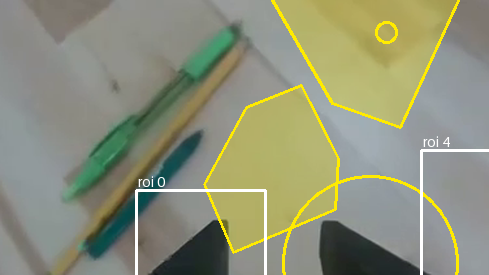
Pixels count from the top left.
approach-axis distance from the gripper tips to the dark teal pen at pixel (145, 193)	116 millimeters.
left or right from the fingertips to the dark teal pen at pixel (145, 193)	Left.
